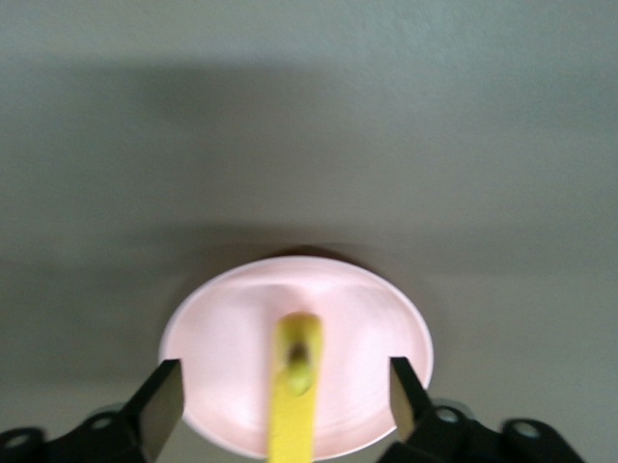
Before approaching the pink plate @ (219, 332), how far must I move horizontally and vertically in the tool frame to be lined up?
5.6 centimetres left, 2.7 centimetres down.

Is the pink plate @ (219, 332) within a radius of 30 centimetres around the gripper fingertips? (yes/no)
Yes.

